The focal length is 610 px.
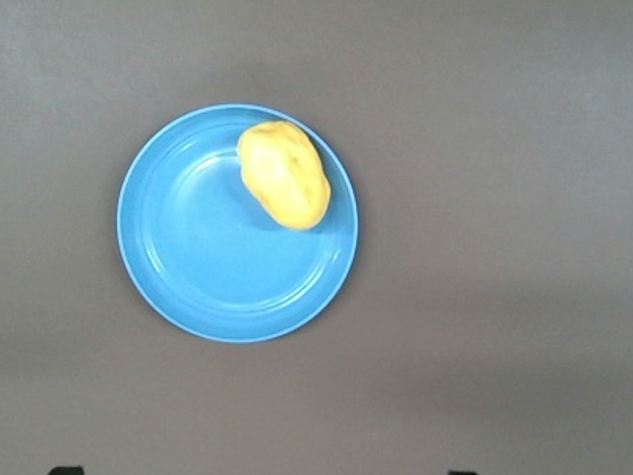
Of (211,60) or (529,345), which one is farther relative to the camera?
(529,345)

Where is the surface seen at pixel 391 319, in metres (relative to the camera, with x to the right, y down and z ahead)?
(0.067, 0.073, 0.545)

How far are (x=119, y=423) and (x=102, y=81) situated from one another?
302 mm

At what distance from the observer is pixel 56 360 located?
54.2 cm

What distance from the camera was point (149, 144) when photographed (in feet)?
1.63

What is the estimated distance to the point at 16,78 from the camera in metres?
0.51

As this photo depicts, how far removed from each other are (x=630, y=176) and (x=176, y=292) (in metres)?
0.41

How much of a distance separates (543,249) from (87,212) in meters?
0.40

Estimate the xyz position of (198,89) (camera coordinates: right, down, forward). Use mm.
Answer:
(-99, -124, 516)

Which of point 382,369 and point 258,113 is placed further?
point 382,369

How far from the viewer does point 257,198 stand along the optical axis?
19.18 inches

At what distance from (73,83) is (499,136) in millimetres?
362

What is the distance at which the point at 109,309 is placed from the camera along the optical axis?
53.8 cm

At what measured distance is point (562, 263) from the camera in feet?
1.78

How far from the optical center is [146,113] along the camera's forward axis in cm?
51.8

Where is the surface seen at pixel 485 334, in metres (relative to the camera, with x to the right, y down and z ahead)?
(0.152, 0.088, 0.549)

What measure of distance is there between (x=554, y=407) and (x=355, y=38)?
14.80 inches

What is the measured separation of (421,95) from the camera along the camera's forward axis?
52.2 cm

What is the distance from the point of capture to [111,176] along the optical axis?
0.52 m

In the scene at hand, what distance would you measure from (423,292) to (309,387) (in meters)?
0.13

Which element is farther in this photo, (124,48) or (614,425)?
(614,425)
